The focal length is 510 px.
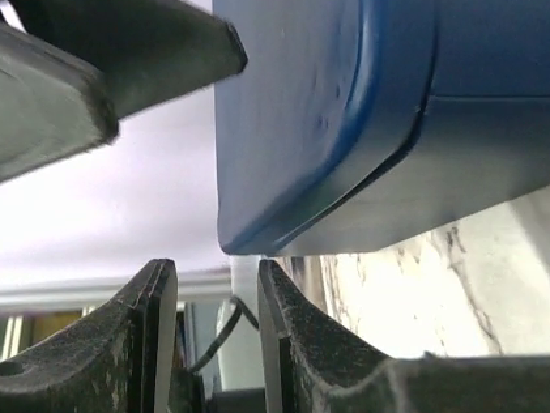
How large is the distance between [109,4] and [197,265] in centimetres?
62.8

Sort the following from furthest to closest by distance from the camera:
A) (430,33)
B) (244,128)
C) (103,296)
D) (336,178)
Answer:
(103,296), (244,128), (336,178), (430,33)

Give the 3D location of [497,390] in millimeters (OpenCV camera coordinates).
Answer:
(14, 12, 33)

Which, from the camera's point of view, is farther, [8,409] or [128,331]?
[128,331]

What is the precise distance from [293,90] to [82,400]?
9.7 centimetres

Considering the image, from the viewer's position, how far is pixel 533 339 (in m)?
0.148

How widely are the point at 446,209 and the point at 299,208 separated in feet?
0.164

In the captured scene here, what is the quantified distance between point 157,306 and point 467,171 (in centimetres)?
7.6

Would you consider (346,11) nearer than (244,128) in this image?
Yes

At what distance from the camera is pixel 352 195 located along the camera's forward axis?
0.133 meters

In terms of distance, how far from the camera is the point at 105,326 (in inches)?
3.56

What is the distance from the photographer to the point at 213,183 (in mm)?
611

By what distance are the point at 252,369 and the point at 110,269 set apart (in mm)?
365

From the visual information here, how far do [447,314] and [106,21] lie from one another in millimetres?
154

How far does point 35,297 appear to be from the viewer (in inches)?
27.75

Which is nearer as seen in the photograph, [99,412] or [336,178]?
[99,412]

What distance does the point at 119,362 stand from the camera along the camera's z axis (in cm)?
7.5

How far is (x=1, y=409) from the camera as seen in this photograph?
43 millimetres

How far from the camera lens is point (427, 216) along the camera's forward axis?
0.557 ft

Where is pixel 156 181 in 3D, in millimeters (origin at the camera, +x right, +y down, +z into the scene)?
(-140, -30, 592)

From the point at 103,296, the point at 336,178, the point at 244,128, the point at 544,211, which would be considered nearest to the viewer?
the point at 336,178

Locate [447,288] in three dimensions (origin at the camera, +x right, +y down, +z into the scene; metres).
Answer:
(0.063, 0.030, 0.191)

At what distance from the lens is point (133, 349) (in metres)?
0.083
